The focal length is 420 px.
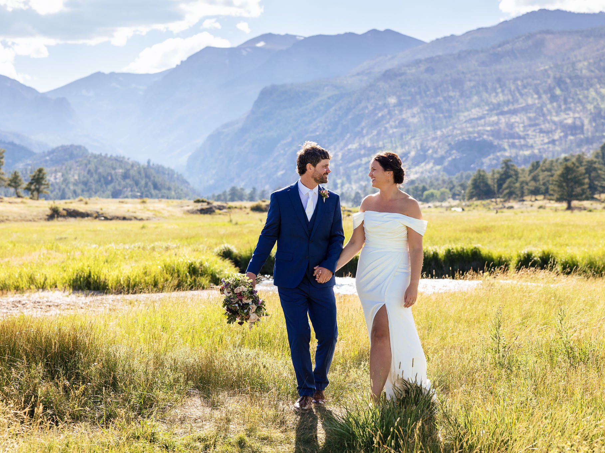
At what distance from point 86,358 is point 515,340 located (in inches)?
239

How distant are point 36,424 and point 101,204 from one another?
220ft

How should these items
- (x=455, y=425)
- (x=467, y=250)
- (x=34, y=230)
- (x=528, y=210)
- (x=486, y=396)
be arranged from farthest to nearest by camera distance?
(x=528, y=210) > (x=34, y=230) > (x=467, y=250) > (x=486, y=396) > (x=455, y=425)

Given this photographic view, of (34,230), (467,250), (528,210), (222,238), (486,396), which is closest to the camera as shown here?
(486,396)

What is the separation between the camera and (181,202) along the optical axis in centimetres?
7706

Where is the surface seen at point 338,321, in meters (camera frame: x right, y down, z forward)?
(0.67, 1.79, 7.86)

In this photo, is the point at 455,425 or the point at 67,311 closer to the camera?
the point at 455,425

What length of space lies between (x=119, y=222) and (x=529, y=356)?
51.5 m

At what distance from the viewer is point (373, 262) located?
183 inches

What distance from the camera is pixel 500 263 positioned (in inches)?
667

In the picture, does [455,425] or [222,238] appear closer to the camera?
[455,425]

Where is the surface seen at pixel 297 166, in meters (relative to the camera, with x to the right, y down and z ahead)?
(-0.06, -0.71, 4.96)

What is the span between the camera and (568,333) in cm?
603

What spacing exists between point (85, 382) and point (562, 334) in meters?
6.46

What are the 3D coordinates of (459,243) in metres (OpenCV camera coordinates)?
(7.20, 0.80, 19.44)

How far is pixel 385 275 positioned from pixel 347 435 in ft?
5.29

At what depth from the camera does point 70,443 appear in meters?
3.84

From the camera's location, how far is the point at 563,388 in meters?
4.62

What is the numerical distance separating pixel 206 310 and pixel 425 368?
16.6 feet

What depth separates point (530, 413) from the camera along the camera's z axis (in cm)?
395

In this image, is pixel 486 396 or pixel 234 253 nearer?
pixel 486 396

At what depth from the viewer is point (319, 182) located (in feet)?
16.2

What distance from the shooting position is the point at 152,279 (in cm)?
1316
